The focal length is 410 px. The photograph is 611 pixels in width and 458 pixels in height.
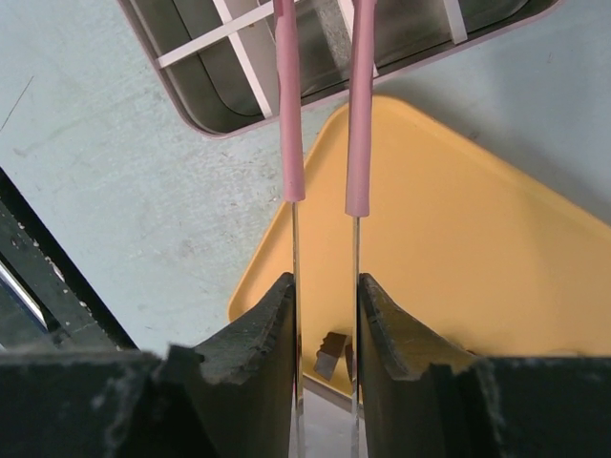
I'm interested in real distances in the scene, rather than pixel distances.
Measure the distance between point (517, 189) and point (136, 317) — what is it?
0.317m

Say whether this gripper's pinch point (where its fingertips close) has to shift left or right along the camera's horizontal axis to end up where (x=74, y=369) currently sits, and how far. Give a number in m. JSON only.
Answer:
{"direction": "left", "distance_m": 0.027}

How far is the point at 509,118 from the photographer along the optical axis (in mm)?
225

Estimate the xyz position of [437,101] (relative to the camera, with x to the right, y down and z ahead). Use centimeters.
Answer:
(7.5, -7.2, 22.9)

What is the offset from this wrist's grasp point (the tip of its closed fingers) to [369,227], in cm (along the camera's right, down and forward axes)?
(3.6, -1.9, 12.5)

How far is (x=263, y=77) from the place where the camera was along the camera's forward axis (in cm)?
19.7

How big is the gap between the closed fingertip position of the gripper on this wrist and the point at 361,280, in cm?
2.0

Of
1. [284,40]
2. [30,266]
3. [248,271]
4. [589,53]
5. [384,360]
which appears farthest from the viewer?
[30,266]

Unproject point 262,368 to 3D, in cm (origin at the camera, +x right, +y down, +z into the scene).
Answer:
(-0.7, 2.4, 7.1)

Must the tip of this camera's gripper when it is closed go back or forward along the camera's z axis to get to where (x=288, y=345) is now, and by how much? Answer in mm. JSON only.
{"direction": "back", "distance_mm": 36}

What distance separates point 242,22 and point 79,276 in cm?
27.1

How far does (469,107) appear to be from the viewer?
227 millimetres

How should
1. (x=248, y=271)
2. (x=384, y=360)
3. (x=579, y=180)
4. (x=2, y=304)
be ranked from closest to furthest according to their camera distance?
(x=384, y=360), (x=579, y=180), (x=248, y=271), (x=2, y=304)

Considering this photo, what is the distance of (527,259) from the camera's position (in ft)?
0.854

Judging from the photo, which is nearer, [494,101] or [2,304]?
[494,101]

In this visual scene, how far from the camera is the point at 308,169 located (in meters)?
0.258

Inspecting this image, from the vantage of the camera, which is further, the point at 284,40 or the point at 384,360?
the point at 284,40

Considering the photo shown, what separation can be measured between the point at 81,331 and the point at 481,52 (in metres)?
0.390

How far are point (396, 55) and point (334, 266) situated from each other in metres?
0.145

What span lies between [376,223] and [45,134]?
238mm

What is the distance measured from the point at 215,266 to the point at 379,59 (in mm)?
189

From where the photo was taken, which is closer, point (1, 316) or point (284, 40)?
point (284, 40)

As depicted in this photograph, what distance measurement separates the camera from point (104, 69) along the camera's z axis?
262mm

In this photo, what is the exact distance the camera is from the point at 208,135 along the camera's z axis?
0.206m

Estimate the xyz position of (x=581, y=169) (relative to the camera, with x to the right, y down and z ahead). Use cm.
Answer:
(16.1, -3.5, 22.9)

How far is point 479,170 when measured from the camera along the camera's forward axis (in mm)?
240

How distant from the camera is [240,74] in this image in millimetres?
243
